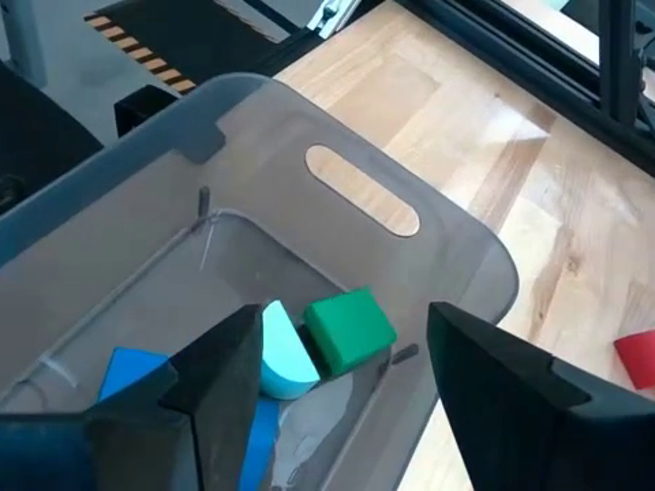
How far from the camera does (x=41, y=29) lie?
1.254 m

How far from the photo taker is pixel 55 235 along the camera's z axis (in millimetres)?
193

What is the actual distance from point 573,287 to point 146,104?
0.934ft

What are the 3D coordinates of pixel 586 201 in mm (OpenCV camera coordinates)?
(193, -33, 342)

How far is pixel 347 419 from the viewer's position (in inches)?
7.77

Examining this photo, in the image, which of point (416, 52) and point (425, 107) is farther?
point (416, 52)

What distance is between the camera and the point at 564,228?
0.317 meters

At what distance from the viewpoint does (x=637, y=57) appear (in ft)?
1.144

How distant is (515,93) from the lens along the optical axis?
0.391 meters

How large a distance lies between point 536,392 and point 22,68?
0.873m

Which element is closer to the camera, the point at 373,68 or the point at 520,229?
the point at 520,229

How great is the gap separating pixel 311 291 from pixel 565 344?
0.155 meters

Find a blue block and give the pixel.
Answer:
(137, 371)

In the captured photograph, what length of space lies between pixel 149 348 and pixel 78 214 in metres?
0.074

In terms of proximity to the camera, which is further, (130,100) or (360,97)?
(360,97)

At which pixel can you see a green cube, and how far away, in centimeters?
[350, 328], 19.3 centimeters

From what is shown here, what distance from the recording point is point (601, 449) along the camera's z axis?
5.3cm

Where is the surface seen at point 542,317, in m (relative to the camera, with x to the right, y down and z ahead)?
(0.127, 0.042, 0.268)

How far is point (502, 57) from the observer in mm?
395
